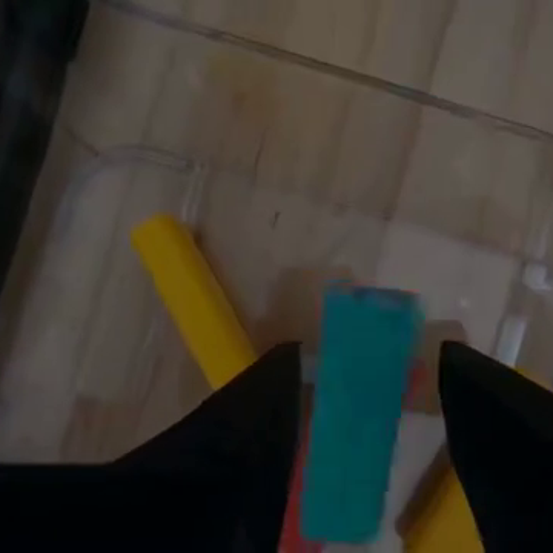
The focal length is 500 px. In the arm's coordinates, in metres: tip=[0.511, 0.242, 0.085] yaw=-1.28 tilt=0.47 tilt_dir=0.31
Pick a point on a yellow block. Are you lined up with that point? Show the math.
Yellow block: pixel (189, 289)
Spot straight below the gripper: (371, 364)
Error right in the picture: about -0.054 m
Error up in the picture: about 0.021 m
Picture right, in the arm's axes = (cos(yaw), sin(yaw)) = (cos(-1.28), sin(-1.28)) = (0.287, -0.958)
Picture up, in the arm's axes = (-sin(yaw), cos(yaw)) = (0.958, 0.287)
Move = error right * picture right + error up * picture up = -0.054 * (0.287, -0.958) + 0.021 * (0.958, 0.287) = (0.005, 0.058) m
Target = tip + move = (0.511, 0.242) + (0.005, 0.058) = (0.516, 0.300) m
Distance to move = sqrt(0.005^2 + 0.058^2) = 0.058 m
Lined up (within 0.02 m)? 0.058 >= 0.02, so no
